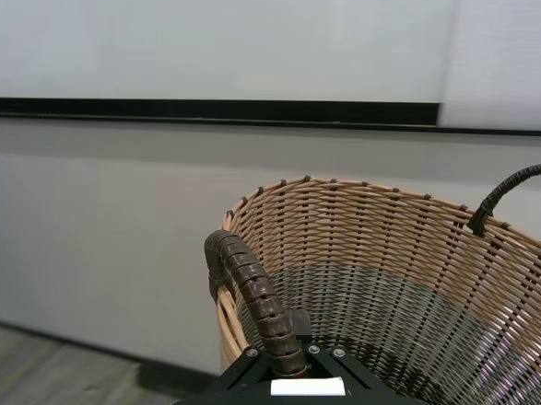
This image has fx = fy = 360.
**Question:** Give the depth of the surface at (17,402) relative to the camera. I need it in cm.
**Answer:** The depth is 122.8 centimeters.

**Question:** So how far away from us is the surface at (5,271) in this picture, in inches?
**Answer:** The surface at (5,271) sits about 53.7 inches away.

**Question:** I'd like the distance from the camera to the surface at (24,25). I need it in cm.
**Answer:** Close to 87.6 centimeters.

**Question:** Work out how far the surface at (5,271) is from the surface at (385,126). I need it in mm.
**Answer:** My estimate is 1464 millimeters.

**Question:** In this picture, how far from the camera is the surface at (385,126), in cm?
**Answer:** Close to 71.1 centimeters.

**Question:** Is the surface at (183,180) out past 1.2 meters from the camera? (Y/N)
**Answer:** N

